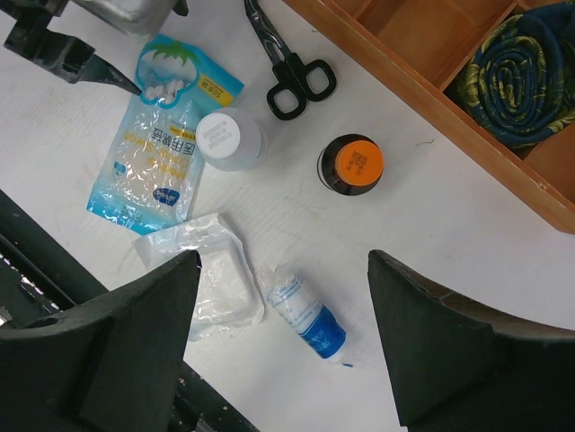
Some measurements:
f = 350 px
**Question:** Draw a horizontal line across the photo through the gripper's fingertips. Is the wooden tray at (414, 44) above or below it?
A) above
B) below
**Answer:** A) above

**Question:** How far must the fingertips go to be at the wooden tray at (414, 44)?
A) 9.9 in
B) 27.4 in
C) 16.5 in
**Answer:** A) 9.9 in

